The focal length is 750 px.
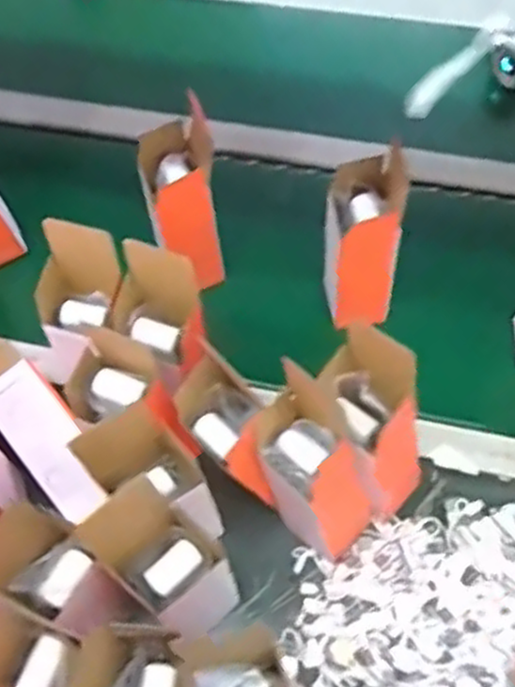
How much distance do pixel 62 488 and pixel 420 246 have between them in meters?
0.624

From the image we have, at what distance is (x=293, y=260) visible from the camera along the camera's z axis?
93.0 centimetres

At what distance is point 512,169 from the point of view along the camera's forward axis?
35.11 inches

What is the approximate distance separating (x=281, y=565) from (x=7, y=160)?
64.0 centimetres

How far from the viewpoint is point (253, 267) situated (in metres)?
0.939

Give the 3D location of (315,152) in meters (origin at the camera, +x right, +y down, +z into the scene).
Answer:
(0.069, -0.229, 0.897)

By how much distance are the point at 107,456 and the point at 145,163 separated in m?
0.313

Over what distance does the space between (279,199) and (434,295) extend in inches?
12.95

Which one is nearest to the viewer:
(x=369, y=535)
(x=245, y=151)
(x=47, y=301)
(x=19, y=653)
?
(x=19, y=653)

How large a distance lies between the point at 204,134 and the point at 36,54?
750 mm

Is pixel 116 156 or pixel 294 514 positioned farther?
pixel 116 156

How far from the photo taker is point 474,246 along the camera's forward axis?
3.521 feet

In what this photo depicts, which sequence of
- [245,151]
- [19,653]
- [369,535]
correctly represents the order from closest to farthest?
1. [19,653]
2. [369,535]
3. [245,151]

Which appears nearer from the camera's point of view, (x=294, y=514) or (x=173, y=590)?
(x=173, y=590)

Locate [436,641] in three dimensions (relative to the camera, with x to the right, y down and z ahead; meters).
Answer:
(0.145, 0.240, 0.617)

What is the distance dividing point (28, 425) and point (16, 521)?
0.217m

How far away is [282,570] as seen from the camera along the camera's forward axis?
0.714 meters

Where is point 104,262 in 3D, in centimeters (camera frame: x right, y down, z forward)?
(-13.0, -7.0, 64.0)

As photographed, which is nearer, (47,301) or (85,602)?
(85,602)

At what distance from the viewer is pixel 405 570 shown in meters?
0.671

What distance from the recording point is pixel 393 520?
0.724 metres

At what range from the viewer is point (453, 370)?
1150 mm

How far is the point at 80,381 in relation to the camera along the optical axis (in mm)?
615
